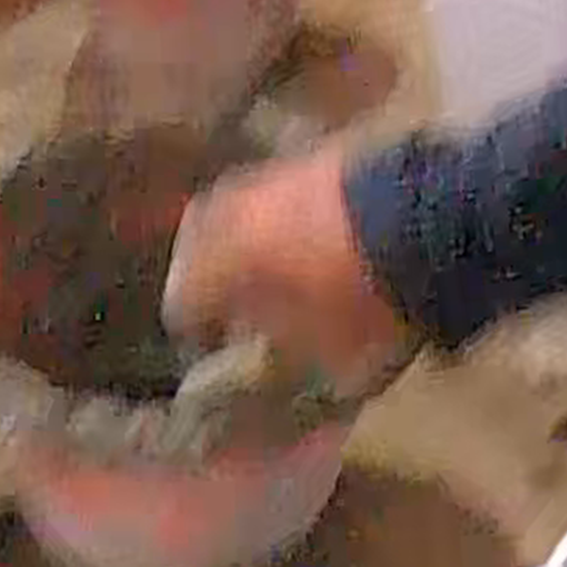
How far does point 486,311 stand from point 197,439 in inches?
6.05

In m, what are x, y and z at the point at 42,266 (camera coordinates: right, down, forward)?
(-0.138, -0.010, 0.682)

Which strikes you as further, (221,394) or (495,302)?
(221,394)

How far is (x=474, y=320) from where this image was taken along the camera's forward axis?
509 millimetres

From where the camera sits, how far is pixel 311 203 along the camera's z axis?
20.97 inches

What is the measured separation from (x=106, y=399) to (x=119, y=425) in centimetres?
1.4

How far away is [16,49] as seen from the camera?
1.296m

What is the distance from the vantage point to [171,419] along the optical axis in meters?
0.568

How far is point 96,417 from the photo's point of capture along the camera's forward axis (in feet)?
1.862

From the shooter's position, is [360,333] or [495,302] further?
[360,333]

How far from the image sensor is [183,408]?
56.7 centimetres

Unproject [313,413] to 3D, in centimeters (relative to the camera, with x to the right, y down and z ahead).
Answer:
(1.4, 6.1, 57.0)

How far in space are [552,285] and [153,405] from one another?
19.3cm

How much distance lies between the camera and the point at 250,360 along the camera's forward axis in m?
0.563

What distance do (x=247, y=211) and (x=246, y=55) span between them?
759mm

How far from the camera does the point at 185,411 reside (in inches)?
22.31

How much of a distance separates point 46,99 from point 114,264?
716 mm

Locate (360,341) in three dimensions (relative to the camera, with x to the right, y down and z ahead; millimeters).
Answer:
(35, 26, 554)

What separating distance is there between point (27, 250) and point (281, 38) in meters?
0.605

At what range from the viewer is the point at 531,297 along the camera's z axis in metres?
0.499
